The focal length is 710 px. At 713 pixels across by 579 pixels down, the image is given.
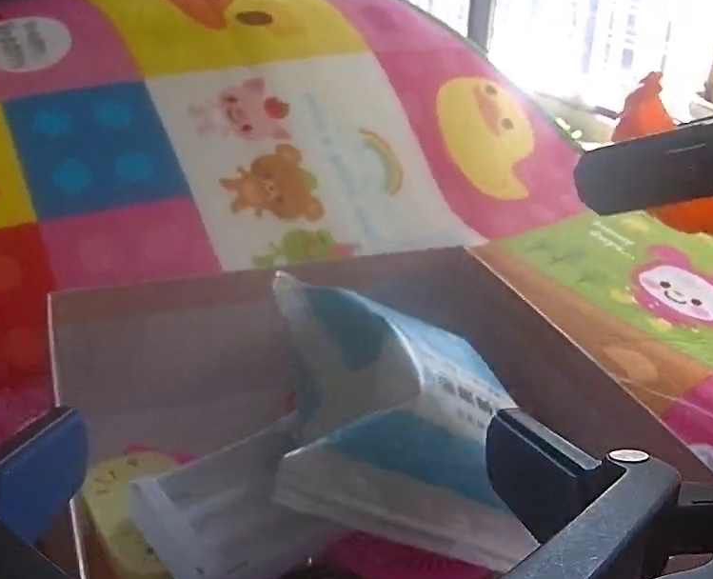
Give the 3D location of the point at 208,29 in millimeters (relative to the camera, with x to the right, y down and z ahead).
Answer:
(-110, -196, 506)

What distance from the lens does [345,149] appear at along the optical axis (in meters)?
0.507

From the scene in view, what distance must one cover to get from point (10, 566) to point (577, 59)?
2613 mm

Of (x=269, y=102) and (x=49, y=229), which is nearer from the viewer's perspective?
(x=49, y=229)

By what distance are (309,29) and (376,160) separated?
12.9 cm

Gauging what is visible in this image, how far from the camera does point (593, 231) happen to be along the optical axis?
1.840 ft

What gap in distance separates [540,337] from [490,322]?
3.3 centimetres

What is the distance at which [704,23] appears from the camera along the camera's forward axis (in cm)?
174.3

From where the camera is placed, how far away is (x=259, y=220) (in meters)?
0.447

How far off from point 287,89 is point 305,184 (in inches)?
3.21

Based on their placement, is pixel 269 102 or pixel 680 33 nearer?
pixel 269 102

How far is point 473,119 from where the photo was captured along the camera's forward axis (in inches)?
23.48

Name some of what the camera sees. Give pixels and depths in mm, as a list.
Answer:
- open white cardboard box [168, 340]: 293 mm

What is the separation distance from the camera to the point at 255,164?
1.518ft

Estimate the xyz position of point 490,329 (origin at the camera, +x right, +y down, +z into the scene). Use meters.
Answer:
(0.061, 0.019, 0.319)

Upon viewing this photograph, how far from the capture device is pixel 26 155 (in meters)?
0.383

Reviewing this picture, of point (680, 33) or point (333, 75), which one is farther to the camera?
point (680, 33)

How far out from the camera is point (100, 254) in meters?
0.379
